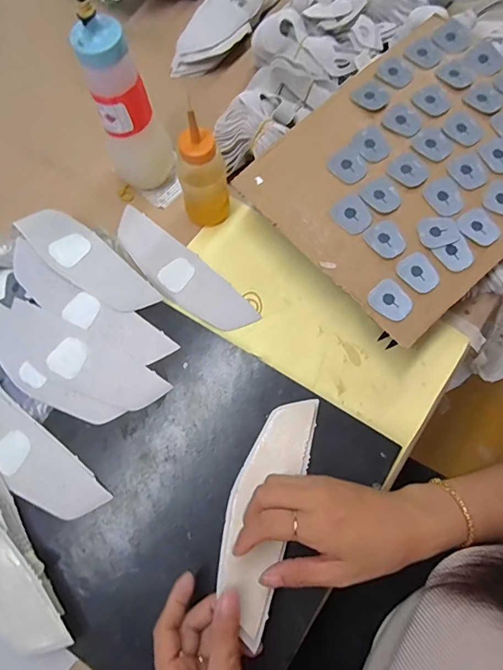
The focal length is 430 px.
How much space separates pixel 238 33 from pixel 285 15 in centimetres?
6.6

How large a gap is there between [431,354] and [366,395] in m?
0.08

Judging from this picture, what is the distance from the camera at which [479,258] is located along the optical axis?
418 millimetres

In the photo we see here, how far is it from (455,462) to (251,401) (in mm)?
919

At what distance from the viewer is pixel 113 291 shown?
44.4 cm

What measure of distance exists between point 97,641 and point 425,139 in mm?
561

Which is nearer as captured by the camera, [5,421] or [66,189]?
[5,421]

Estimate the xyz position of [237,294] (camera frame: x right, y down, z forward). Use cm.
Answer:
(-1.5, -4.5, 47.6)

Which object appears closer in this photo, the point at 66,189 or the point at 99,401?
the point at 99,401

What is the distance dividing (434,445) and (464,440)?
0.09 meters

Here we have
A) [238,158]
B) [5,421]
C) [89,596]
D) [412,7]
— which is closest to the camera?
[89,596]

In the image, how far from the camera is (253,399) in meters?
0.42

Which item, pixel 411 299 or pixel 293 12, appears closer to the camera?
pixel 411 299

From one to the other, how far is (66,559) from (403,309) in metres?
0.38

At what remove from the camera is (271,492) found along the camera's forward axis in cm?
32.7

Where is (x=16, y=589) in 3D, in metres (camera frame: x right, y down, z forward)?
(-0.192, 0.208, 0.352)

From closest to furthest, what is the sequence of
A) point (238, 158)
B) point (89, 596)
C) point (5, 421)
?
1. point (89, 596)
2. point (5, 421)
3. point (238, 158)

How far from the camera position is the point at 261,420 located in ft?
1.36

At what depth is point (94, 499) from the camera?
1.292ft

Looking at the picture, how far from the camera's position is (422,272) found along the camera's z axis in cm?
41.2

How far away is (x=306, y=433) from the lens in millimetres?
405

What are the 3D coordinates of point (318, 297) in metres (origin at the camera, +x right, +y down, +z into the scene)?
(0.073, -0.041, 0.473)

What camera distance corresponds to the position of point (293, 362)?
45.2cm
